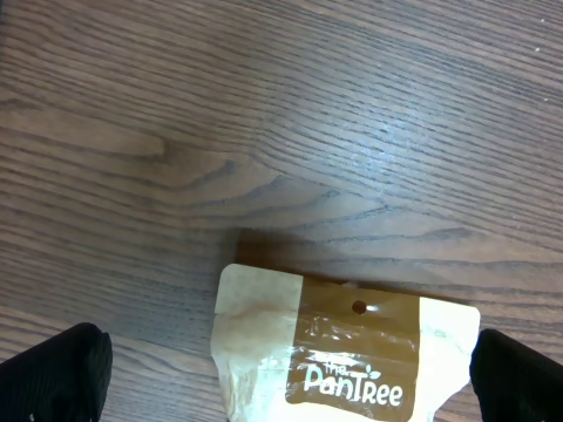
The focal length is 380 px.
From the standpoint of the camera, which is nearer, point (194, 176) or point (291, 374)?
point (291, 374)

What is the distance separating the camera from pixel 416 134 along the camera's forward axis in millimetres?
217

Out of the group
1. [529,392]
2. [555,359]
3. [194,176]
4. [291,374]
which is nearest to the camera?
[529,392]

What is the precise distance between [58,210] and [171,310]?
87mm

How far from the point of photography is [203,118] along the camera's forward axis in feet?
0.700

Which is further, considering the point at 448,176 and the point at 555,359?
the point at 555,359

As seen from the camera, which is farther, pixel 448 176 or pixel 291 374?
pixel 448 176

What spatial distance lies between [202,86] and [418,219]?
14.6cm

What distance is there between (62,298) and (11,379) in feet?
0.602

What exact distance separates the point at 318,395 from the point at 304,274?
0.219 feet

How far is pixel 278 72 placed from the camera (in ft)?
0.688

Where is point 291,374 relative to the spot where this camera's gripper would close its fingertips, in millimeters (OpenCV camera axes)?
(4, 49, 97)

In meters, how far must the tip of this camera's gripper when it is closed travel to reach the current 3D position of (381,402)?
0.131

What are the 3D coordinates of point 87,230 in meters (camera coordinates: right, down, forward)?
(-0.112, 0.011, 0.222)

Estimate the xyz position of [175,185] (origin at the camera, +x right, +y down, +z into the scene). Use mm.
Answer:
(-60, -14, 219)

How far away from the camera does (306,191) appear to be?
0.221m

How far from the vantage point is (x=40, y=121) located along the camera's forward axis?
0.695 ft

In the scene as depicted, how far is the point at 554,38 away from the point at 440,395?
210 mm

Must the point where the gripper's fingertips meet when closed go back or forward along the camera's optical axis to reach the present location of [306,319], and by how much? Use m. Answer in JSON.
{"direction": "forward", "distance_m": 0.103}

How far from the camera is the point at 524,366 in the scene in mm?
75

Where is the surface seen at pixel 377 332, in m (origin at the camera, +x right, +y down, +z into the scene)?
(0.051, 0.065, 0.202)

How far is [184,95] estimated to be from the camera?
0.211 metres

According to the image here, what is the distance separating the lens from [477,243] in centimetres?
22.8

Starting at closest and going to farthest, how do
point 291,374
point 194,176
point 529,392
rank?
point 529,392
point 291,374
point 194,176

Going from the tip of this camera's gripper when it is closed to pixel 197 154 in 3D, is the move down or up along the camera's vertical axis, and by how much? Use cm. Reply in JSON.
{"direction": "up", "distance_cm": 6.6}

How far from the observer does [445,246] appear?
228 mm

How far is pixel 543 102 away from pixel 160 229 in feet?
0.766
